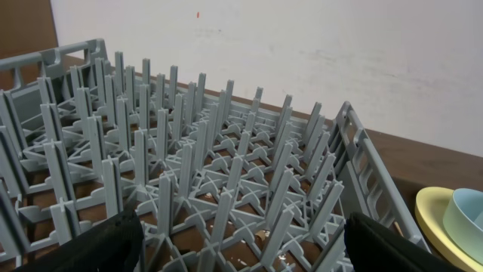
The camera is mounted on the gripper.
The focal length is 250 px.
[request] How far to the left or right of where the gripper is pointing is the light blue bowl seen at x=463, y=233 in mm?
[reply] Just about 284 mm right.
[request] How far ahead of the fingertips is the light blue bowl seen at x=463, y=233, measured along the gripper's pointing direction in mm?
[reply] 156 mm.
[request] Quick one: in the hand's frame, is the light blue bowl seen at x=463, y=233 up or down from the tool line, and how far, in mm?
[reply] It's 177 mm down.
